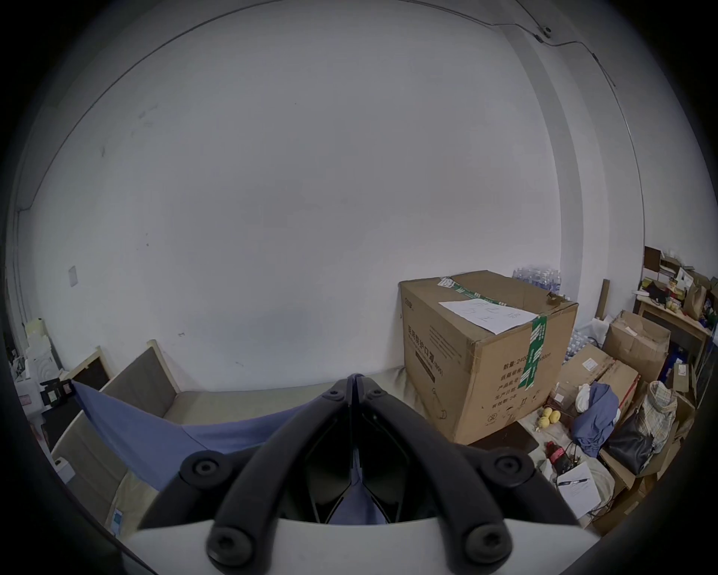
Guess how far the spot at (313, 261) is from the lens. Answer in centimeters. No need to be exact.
92

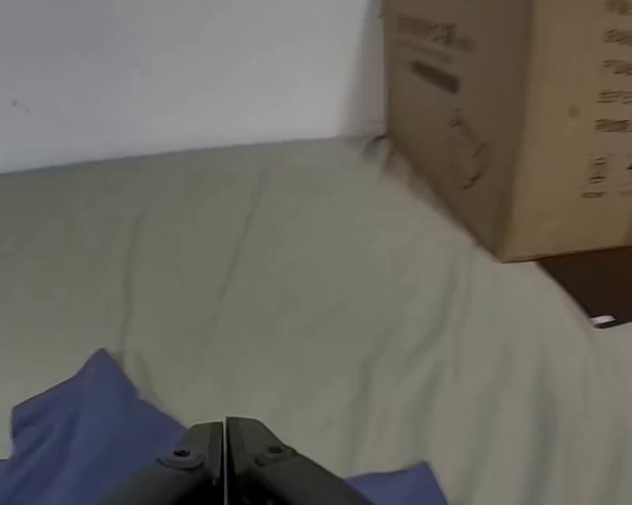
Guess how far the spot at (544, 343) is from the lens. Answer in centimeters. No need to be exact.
50

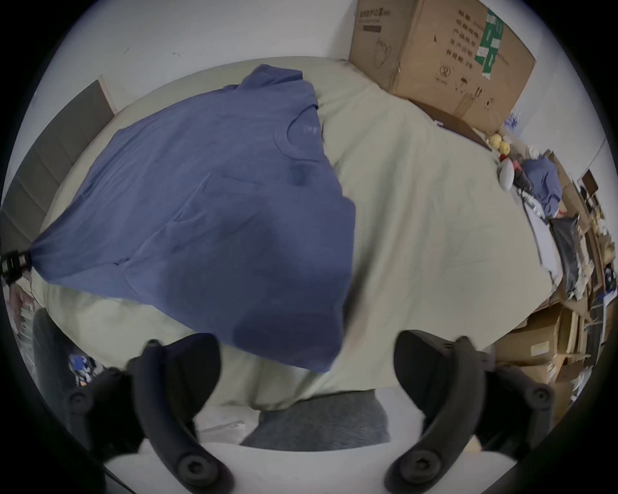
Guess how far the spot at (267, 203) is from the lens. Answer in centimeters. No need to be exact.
15

